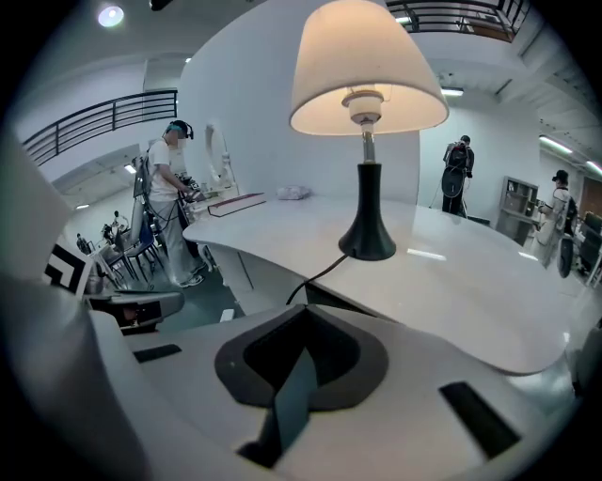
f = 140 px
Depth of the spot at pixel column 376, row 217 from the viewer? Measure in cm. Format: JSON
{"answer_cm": 20}
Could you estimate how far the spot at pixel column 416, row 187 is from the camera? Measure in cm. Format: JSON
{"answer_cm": 46}
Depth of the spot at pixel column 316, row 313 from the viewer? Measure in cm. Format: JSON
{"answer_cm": 9}
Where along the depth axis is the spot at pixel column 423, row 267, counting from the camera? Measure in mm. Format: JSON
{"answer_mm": 164}
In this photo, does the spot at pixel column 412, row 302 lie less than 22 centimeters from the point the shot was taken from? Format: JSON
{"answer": true}
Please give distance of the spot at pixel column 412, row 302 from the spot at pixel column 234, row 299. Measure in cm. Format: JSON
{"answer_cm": 129}
